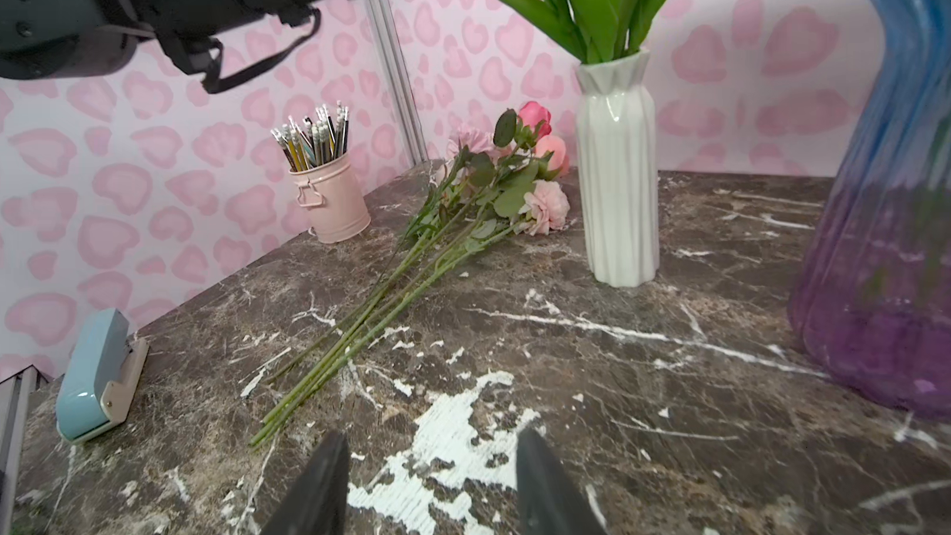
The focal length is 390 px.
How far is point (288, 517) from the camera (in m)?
0.068
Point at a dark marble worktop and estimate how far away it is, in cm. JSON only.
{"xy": [661, 362], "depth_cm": 28.1}
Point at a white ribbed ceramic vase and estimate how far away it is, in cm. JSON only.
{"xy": [617, 190], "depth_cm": 31.5}
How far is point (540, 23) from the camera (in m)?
0.297
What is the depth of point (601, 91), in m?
0.292
